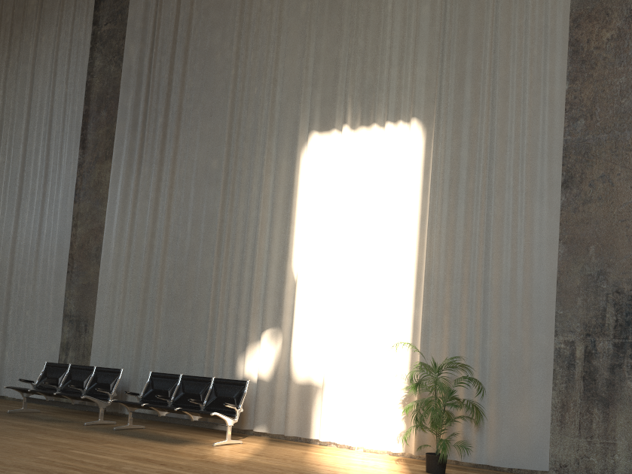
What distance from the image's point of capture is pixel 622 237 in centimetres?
740

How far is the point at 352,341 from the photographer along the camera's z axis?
8.77m

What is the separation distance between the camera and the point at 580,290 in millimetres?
7515

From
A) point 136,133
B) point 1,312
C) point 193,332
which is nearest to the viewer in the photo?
point 193,332

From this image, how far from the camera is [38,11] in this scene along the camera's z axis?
552 inches

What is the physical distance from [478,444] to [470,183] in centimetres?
322

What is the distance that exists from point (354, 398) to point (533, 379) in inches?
92.5

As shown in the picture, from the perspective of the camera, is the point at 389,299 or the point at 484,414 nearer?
the point at 484,414

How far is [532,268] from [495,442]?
2.10m

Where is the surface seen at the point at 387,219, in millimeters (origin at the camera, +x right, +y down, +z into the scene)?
(954, -229, 8876)

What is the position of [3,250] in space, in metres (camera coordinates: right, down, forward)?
(-6.10, 0.28, 13.24)

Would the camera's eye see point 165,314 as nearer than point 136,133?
Yes

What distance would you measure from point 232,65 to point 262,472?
22.3 feet

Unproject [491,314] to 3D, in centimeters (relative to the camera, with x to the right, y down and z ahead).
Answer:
(212, 94, 787)

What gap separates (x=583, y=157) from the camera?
25.7 feet

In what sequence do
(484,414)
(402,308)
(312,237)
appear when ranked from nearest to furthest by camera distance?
(484,414) < (402,308) < (312,237)

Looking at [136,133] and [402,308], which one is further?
[136,133]

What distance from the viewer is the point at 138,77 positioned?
477 inches

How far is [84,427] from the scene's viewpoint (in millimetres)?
9016

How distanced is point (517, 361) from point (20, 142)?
1072 centimetres

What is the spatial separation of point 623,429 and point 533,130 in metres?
3.62

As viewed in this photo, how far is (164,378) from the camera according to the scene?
9400 millimetres

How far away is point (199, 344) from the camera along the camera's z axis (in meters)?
10.2
